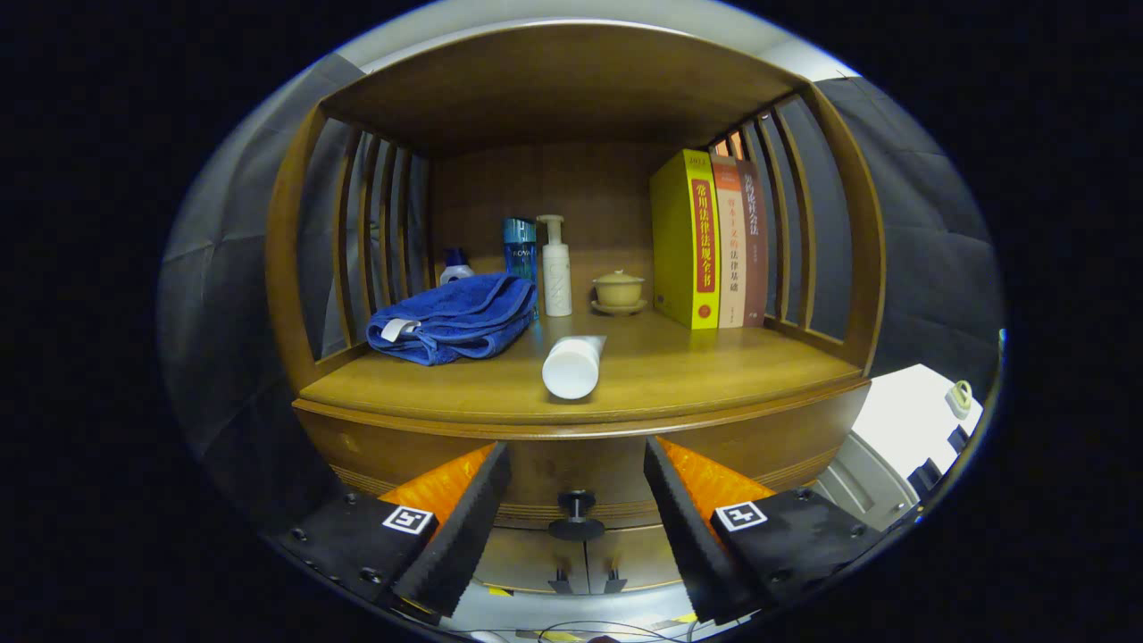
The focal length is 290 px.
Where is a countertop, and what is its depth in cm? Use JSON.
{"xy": [714, 374], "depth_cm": 21.9}
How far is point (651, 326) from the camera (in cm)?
38.4
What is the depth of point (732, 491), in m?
0.08
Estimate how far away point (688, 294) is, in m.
0.37
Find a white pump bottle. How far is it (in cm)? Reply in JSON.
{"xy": [555, 266], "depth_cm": 46.1}
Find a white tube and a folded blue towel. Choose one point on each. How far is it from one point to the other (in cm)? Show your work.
White tube: pixel (571, 363), depth ≈ 18.0 cm
Folded blue towel: pixel (454, 317), depth ≈ 27.8 cm
Gap across the image ≈ 12.7 cm
Depth gap = 27.8 - 18.0 = 9.8 cm
Straight-line distance = sqrt(gap across the image^2 + depth gap^2) = sqrt(12.7^2 + 9.8^2) = 16.0 cm
